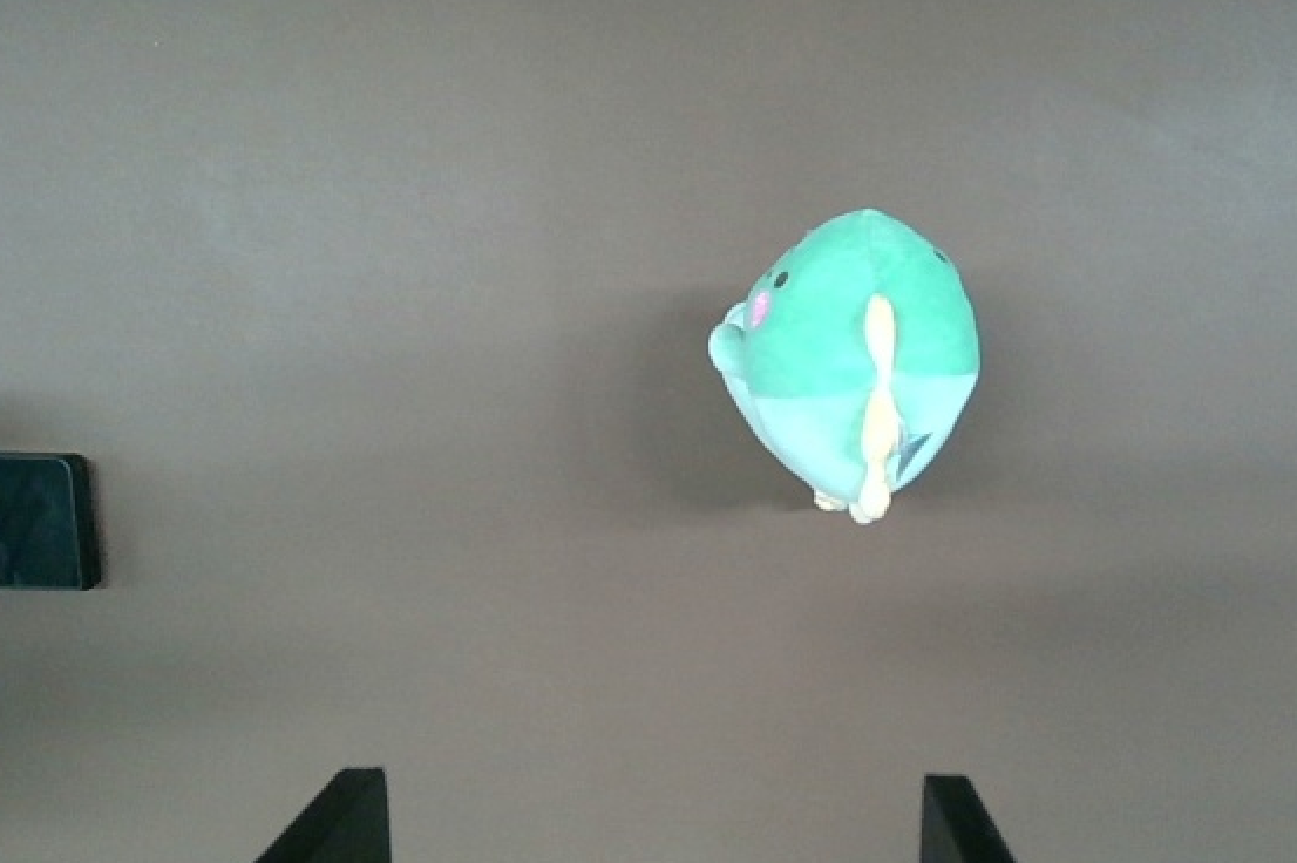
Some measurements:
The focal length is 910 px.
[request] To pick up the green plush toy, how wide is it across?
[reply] roughly 4.5 in
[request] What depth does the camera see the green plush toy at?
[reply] roughly 14.5 in
